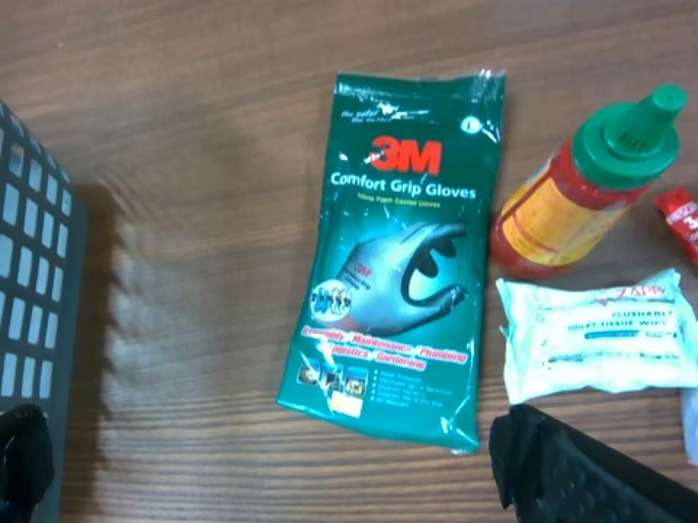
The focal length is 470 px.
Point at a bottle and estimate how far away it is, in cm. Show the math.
Position in the image: (557, 217)
Edge pixels: (562, 147), (626, 211)
Apparent size = √((626 − 562)² + (211 − 147)²) = 91 px
Real size ≈ 4.8 cm
Depth = focal length × real size / apparent size = 470 × 4.8 / 91 = 24.8 cm
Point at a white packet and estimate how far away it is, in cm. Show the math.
Position in the image: (612, 340)
Edge pixels: (609, 288), (616, 390)
Apparent size = √((616 − 609)² + (390 − 288)²) = 102 px
Real size ≈ 6.6 cm
Depth = focal length × real size / apparent size = 470 × 6.6 / 102 = 30.4 cm
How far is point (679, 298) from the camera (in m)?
0.298
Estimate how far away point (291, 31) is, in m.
0.463
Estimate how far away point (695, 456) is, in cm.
28.8
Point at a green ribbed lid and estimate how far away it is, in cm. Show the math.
Position in the image: (624, 144)
Edge pixels: (621, 104), (650, 180)
Apparent size = √((650 − 621)² + (180 − 104)²) = 81 px
Real size ≈ 3.7 cm
Depth = focal length × real size / apparent size = 470 × 3.7 / 81 = 21.5 cm
